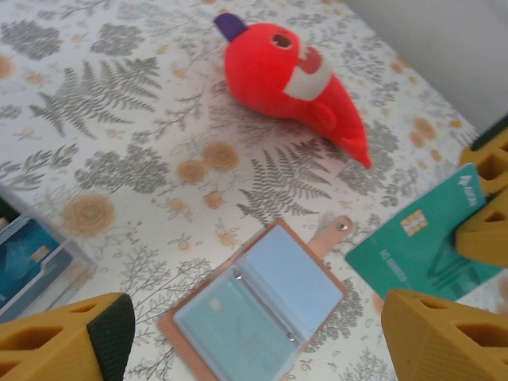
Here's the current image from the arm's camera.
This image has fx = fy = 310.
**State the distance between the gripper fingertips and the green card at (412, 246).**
6.9 centimetres.

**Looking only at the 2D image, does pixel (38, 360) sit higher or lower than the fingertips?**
Lower.

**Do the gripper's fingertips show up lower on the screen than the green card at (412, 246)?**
Yes.

